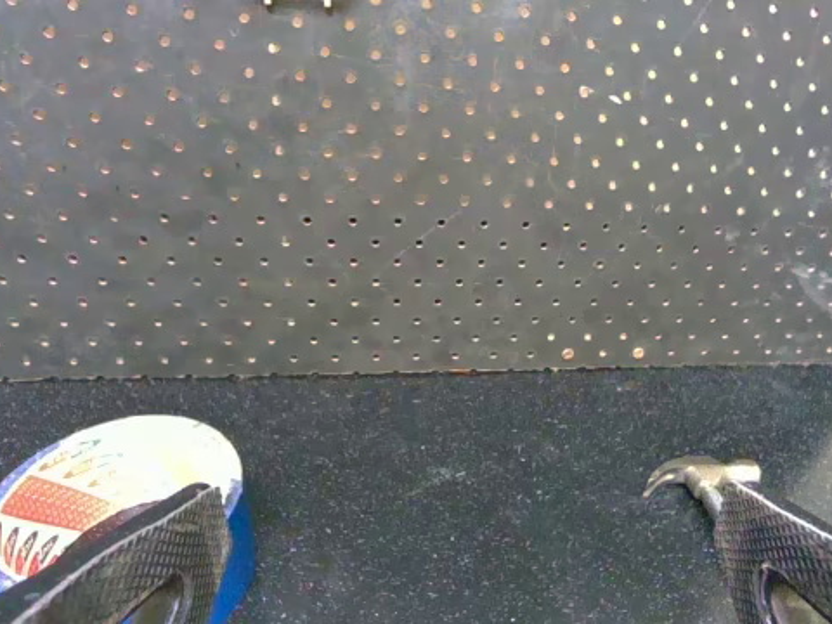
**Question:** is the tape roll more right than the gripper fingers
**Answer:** No.

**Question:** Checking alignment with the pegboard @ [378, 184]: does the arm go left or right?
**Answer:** Left, I think.

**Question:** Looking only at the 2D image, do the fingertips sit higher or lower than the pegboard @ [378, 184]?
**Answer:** The fingertips are lower in the 2D image.

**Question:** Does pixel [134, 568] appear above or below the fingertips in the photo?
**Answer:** Pixel [134, 568] appears below the fingertips in the photo.

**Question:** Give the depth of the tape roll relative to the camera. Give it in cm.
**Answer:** It's 26 cm away.

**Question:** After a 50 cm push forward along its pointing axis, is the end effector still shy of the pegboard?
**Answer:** No.

